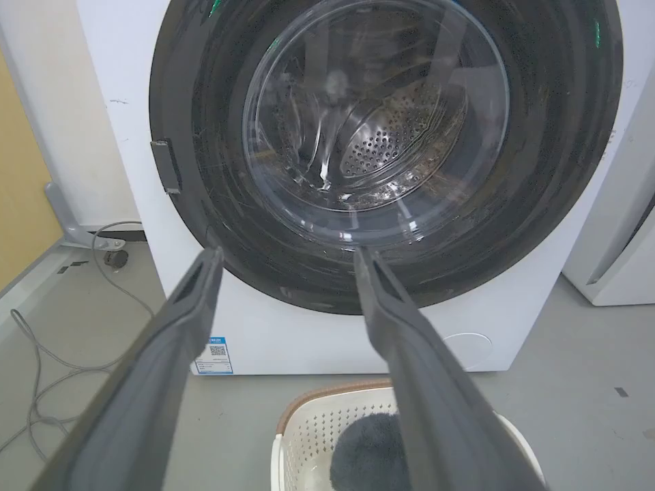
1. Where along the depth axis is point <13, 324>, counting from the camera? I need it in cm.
75.6 centimetres.
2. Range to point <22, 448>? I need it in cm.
52.4 centimetres.
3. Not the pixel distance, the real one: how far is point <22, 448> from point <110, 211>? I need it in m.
0.671 metres.
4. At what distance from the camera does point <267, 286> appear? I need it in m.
0.458 metres.
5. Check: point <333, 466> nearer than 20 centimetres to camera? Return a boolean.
False
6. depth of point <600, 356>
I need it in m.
0.723 metres.
